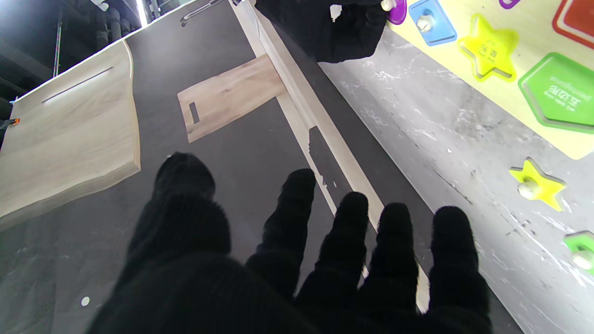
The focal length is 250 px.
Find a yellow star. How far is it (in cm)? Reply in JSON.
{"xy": [487, 45], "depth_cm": 16.7}
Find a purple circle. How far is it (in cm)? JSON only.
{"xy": [397, 16], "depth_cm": 23.7}
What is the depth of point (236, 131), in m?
0.673
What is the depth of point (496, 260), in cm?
29.5
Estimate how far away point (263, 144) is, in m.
0.638
